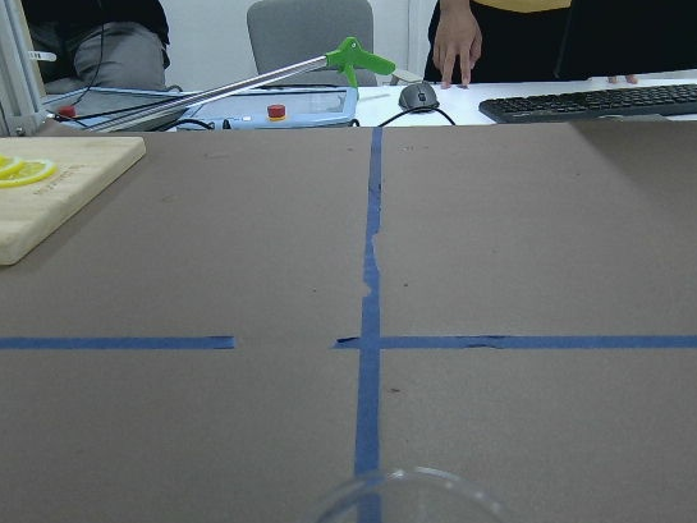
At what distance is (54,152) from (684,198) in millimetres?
546

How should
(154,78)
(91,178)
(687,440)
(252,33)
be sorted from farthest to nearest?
(252,33) > (154,78) > (91,178) > (687,440)

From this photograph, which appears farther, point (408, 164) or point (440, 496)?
point (408, 164)

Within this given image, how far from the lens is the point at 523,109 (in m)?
1.03

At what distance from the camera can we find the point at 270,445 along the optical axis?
24.5 cm

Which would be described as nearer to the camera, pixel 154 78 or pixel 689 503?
pixel 689 503

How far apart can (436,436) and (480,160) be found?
35.9cm

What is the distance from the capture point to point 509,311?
32.9 centimetres

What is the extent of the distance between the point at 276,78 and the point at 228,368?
2.978ft

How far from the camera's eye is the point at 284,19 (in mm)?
1999

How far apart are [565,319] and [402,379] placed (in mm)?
104

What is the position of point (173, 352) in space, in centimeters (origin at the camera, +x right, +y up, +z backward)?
(-9.0, -4.7, -30.4)

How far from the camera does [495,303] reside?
13.22 inches

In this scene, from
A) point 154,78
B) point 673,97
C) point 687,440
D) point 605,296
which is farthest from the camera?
point 154,78

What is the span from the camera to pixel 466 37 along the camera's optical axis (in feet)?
4.13

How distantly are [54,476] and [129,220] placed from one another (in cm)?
25.5

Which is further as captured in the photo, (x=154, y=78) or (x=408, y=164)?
(x=154, y=78)

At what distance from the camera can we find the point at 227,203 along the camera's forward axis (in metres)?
0.48

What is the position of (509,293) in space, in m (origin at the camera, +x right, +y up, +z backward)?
(0.094, -0.019, -0.345)

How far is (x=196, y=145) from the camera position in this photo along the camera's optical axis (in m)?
0.62

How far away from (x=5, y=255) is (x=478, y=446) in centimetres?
32.7

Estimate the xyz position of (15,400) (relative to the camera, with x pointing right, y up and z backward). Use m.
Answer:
(-0.155, -0.065, -0.274)

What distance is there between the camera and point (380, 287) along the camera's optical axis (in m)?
0.36
